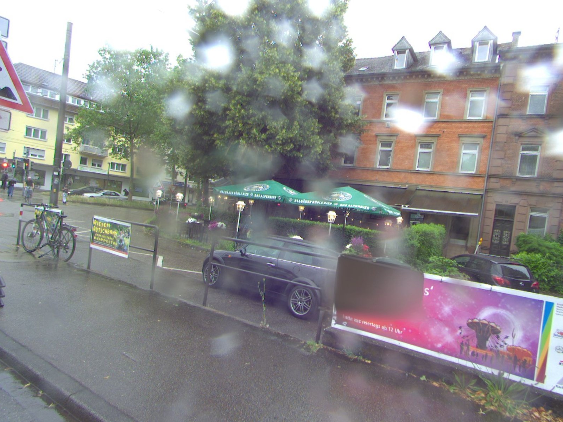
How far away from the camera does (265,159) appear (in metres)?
21.0

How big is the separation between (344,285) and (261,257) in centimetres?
179

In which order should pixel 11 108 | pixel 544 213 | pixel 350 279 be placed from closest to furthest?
1. pixel 11 108
2. pixel 350 279
3. pixel 544 213

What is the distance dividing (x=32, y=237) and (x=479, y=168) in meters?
23.3

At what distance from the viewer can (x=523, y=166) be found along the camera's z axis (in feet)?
69.8

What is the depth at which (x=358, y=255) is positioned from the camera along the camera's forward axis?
11689 mm

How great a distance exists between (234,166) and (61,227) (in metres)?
12.3

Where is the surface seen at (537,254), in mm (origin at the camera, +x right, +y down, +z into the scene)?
(11500, 1864, 15083)

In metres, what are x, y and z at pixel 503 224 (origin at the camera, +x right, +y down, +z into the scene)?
(13.92, 0.83, 21.21)

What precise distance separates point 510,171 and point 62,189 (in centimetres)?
3298

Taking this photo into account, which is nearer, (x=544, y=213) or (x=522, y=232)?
(x=522, y=232)

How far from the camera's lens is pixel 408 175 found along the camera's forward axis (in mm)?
24254

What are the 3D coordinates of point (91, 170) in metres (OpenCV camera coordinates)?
(-28.34, -5.83, 53.24)

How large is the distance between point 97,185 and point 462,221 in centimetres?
5203

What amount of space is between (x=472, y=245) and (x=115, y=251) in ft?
71.7

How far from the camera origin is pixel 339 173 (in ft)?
88.7

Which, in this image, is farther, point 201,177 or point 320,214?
point 320,214

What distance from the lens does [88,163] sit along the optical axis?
54.1 metres

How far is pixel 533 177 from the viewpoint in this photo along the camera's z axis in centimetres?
2047

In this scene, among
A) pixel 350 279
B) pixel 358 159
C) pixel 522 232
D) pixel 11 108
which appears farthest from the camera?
pixel 358 159

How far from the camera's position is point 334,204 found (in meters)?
13.5

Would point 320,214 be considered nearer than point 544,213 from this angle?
No

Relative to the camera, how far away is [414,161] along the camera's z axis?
24076mm
